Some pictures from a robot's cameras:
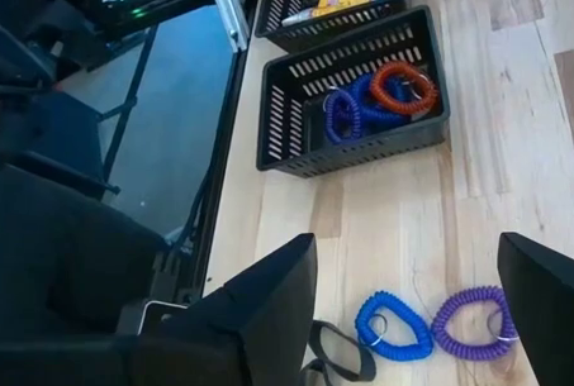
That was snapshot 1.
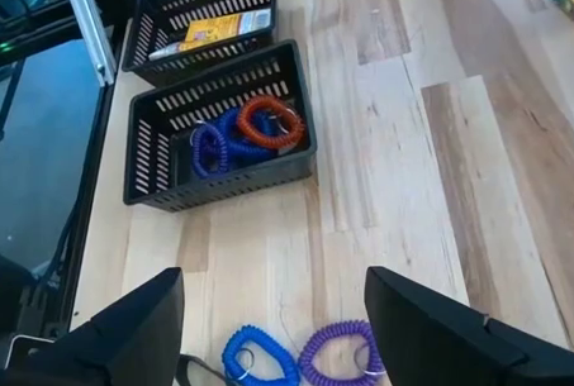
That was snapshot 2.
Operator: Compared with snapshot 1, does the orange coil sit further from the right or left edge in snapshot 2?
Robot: right
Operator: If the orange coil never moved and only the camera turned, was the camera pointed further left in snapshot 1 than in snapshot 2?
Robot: yes
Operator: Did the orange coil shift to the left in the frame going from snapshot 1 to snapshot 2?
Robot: yes
